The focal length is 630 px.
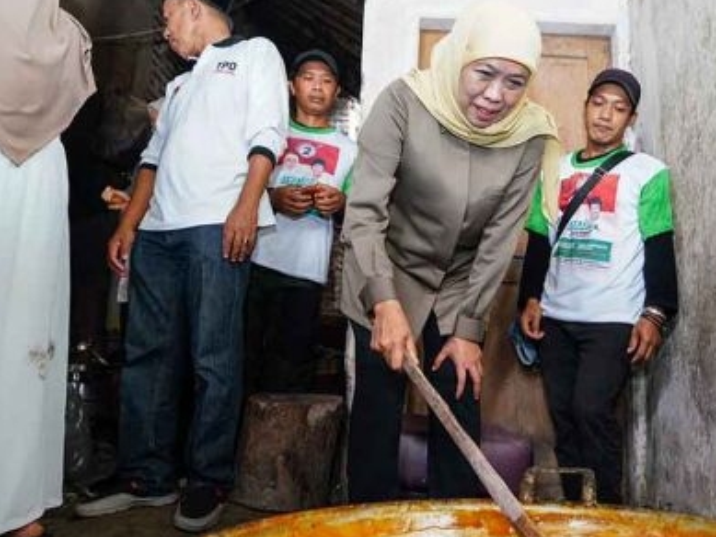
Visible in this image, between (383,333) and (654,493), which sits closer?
(383,333)

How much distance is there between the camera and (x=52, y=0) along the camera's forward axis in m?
2.30

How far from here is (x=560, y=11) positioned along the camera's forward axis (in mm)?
3430

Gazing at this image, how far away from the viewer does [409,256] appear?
206 cm

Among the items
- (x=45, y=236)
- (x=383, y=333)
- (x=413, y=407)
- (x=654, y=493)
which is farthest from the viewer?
(x=413, y=407)

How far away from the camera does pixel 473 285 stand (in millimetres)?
2005

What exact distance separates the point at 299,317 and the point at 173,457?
2.95ft

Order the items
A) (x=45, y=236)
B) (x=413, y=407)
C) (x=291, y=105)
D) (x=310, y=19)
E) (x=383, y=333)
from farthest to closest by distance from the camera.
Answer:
(x=310, y=19) → (x=291, y=105) → (x=413, y=407) → (x=45, y=236) → (x=383, y=333)

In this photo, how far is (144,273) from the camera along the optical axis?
275cm

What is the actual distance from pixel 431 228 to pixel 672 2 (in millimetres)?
1679

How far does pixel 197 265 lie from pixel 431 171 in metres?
1.09

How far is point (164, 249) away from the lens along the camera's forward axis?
2.74m

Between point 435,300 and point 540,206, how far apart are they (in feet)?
2.67

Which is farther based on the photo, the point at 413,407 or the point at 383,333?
the point at 413,407

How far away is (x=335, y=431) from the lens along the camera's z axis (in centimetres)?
311

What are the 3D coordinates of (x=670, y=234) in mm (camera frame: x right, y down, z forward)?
(1295, -143, 2442)

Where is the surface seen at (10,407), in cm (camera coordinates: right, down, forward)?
(-103, 42, 212)

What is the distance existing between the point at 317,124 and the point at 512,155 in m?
1.69

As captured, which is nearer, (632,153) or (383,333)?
(383,333)

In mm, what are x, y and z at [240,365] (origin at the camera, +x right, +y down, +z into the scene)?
(-459, 391, 2665)

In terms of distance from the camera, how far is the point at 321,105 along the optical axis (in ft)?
11.6

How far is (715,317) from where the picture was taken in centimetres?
210

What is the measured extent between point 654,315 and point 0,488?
2.28 meters
